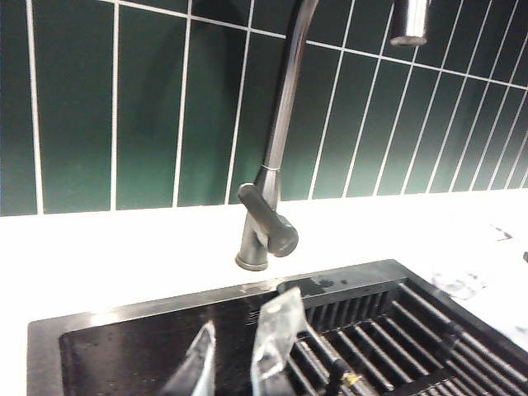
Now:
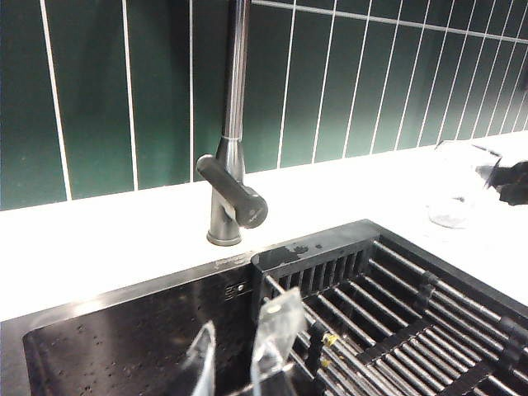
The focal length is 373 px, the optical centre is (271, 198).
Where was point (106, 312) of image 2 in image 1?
[135, 322]
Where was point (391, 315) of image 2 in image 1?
[411, 361]
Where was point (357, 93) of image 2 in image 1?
[395, 134]
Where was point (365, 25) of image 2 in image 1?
[408, 70]
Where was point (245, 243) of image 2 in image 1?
[271, 270]
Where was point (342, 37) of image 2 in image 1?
[386, 80]
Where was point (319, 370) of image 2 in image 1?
out of view
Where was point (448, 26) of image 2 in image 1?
[490, 78]
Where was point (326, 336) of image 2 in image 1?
[346, 375]
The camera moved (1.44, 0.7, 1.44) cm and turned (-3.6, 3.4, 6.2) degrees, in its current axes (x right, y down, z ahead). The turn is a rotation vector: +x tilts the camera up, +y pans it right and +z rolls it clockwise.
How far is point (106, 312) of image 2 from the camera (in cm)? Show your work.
Match in image 1: (135, 322)
Lens distortion: small
Without the rotation = (135, 322) rotated by (3.6, -3.4, -6.2) degrees = (126, 314)
Disparity in x = 126 - 106 = 20 px
Pixels from centre = 126 - 271 = -145 px
Depth = (focal length · move right - pixels from centre · move ahead) / disparity = (373 · 1.44 - (-145) · 1.44) / 20 = (537.12 - (-208.8)) / 20 = 745.92 / 20 = 37.3 cm
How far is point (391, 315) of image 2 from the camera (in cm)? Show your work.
Match in image 1: (411, 361)
Lens distortion: small
Without the rotation = (411, 361) rotated by (3.6, -3.4, -6.2) degrees = (398, 317)
Disparity in x = 398 - 391 = 7 px, too small to triangulate
Estimated depth ≈ 50.0 cm
